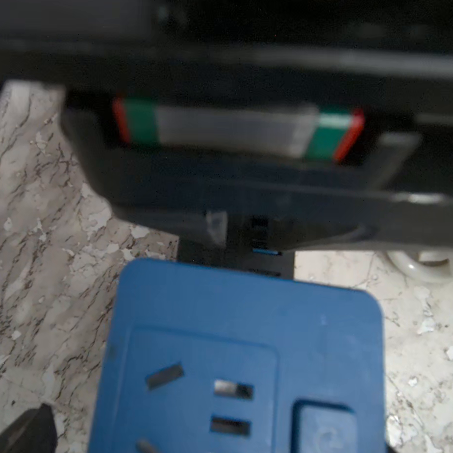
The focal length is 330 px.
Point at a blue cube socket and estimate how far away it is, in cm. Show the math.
Location: (239, 428)
Opposite edges: (98, 393), (383, 393)
Apparent size = 383 - 98 = 285 px
True size ≈ 5.6 cm
Depth = focal length × true size / apparent size = 330 × 5.6 / 285 = 6.5 cm
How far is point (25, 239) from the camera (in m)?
0.179
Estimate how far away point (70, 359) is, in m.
0.162
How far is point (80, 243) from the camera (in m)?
0.176
